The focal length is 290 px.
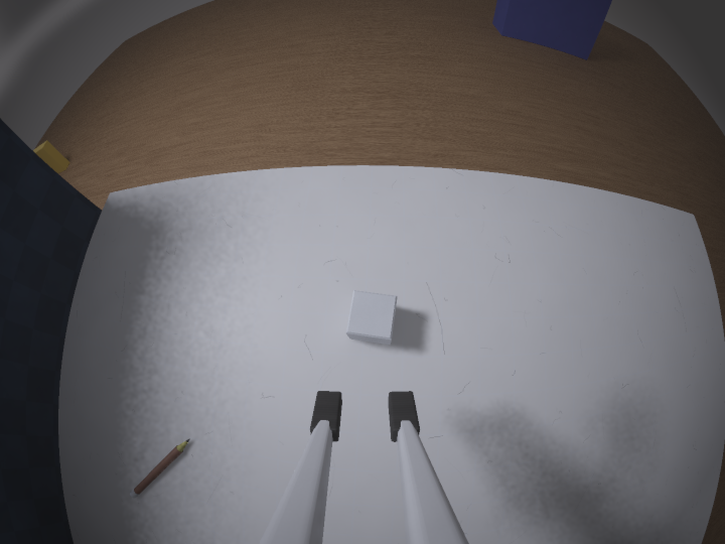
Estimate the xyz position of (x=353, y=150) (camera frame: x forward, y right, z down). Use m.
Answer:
(1.075, -0.033, -0.475)

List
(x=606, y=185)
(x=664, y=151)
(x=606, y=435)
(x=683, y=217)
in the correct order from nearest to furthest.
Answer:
1. (x=606, y=435)
2. (x=683, y=217)
3. (x=606, y=185)
4. (x=664, y=151)

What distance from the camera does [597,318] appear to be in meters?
0.214

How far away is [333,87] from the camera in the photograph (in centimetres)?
125.3

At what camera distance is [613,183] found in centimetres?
97.1

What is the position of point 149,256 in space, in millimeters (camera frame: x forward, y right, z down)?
(269, -241, -18)

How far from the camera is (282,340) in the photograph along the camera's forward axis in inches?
9.03

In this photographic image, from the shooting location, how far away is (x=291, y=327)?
23.3 cm

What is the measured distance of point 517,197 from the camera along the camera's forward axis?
0.868 feet

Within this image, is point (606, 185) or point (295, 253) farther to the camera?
point (606, 185)

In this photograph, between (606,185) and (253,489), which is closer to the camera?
(253,489)

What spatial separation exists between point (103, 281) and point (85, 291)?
0.145ft

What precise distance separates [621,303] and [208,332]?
0.407 metres

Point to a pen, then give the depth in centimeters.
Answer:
[159, 468], 18.1 centimeters

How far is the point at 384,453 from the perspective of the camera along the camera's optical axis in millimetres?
193

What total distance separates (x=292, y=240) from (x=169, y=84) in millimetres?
2312

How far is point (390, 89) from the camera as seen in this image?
1.221 meters

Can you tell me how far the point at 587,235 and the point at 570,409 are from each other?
17.8 centimetres
